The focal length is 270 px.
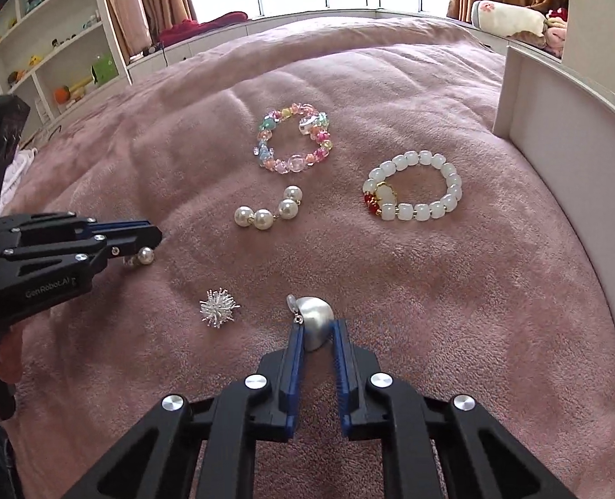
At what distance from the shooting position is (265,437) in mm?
63

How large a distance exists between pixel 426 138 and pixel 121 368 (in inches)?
10.20

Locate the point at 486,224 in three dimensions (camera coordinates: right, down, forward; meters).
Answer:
(0.107, -0.016, 0.136)

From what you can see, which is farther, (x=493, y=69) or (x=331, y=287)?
(x=493, y=69)

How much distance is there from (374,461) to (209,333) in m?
0.099

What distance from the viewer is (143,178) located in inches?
7.68

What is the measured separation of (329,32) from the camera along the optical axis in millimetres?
358

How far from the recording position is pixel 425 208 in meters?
0.148

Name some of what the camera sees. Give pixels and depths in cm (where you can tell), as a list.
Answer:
- white bead bracelet (412, 185)
- white box (584, 179)
- silver spiky earring (217, 307): 13.2 cm
- colourful bead bracelet (293, 137)
- silver dome earring (314, 317): 11.9 cm

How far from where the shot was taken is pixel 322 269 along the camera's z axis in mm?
138

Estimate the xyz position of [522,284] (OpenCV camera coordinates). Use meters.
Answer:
(0.115, 0.018, 0.110)

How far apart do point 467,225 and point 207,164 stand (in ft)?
0.623

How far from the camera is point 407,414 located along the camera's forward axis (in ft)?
0.192

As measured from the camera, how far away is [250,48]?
337 mm

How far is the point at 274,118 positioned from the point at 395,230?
14.6 centimetres

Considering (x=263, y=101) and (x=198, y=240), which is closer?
(x=198, y=240)

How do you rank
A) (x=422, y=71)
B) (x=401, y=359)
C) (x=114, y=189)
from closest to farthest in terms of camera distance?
(x=401, y=359), (x=114, y=189), (x=422, y=71)

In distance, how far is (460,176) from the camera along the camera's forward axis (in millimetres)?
160
